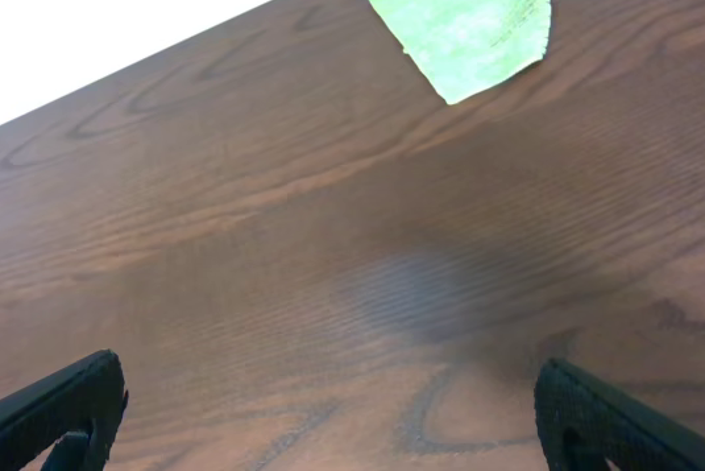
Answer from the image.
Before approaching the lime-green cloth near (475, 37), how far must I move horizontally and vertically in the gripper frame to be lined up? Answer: It's 14.1 centimeters to the right and 7.1 centimeters up.
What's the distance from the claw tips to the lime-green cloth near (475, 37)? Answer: It's 41.1 centimeters.
